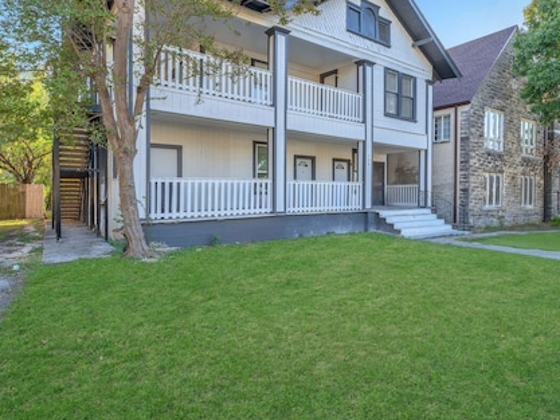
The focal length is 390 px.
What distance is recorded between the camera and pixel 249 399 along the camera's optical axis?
318 centimetres

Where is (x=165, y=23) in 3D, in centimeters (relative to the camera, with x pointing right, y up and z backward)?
(-247, 406, -841)

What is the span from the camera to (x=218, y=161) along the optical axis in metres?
12.2

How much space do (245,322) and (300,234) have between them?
6962 mm

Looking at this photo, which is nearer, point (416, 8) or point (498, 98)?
point (416, 8)

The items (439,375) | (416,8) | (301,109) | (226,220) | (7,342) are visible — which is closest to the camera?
(439,375)

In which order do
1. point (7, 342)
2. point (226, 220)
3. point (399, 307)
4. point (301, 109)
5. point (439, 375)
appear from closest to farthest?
point (439, 375) → point (7, 342) → point (399, 307) → point (226, 220) → point (301, 109)

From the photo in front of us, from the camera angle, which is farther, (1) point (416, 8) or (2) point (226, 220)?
(1) point (416, 8)

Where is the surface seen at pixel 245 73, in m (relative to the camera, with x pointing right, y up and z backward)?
(-0.84, 3.36, -9.47)

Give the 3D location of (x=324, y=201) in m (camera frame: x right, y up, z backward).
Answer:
(1.42, 0.28, -12.38)

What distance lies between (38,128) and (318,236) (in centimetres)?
744

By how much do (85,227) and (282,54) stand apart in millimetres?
9791

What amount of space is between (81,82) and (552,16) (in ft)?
53.6

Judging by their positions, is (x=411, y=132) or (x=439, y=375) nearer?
(x=439, y=375)

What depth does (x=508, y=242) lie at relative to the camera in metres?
12.4

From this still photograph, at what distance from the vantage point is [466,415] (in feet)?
9.68

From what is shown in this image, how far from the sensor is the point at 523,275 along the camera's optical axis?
22.5 feet

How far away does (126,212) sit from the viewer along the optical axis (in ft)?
25.9

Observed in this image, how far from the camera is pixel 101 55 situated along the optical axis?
313 inches

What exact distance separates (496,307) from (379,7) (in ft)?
41.0

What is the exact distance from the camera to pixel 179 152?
11.5 m

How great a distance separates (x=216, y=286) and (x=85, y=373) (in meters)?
2.61

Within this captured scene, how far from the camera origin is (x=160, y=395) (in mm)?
3237
